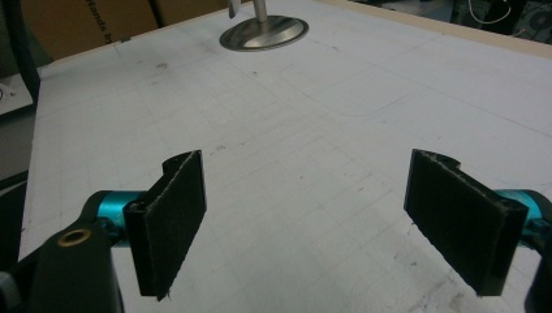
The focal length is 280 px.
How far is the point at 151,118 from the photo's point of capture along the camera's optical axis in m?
0.314

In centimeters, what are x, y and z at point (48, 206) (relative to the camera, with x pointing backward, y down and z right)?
(-23.1, 4.1, -18.6)

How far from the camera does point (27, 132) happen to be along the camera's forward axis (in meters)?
1.490

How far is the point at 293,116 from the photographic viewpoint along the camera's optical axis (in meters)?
0.278

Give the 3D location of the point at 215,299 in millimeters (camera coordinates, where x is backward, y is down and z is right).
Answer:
(-157, 79, -33)

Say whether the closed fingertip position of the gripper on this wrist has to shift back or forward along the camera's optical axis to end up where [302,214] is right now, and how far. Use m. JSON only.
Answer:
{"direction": "forward", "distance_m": 0.079}

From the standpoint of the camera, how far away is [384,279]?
0.497 ft

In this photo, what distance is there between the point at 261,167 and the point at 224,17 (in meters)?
0.454

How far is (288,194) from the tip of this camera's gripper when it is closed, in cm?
9.5

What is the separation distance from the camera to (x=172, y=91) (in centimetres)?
35.3

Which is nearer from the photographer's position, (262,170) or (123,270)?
(123,270)

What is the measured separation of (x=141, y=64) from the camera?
43.9 cm

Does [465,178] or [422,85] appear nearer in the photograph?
[465,178]

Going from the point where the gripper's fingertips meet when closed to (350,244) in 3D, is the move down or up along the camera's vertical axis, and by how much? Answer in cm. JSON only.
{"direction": "down", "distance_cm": 4.4}

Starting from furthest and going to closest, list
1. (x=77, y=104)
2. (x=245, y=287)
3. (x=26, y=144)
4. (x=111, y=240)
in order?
1. (x=26, y=144)
2. (x=77, y=104)
3. (x=245, y=287)
4. (x=111, y=240)

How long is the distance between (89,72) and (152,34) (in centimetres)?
15.9

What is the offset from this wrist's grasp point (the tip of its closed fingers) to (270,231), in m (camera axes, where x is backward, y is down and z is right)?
(-0.073, 0.040, -0.012)

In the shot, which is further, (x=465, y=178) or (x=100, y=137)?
(x=100, y=137)

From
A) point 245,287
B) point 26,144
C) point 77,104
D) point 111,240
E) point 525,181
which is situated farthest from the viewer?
point 26,144

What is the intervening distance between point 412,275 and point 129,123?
0.302 meters

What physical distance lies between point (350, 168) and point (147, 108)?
24.5 centimetres

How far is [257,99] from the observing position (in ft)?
1.020

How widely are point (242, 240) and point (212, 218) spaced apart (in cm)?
3.1

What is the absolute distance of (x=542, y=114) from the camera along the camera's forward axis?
230 millimetres

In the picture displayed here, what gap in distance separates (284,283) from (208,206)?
3.19 inches

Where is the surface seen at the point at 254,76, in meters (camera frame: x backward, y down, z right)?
(-0.355, -0.101, -0.025)

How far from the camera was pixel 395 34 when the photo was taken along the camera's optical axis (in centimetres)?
39.2
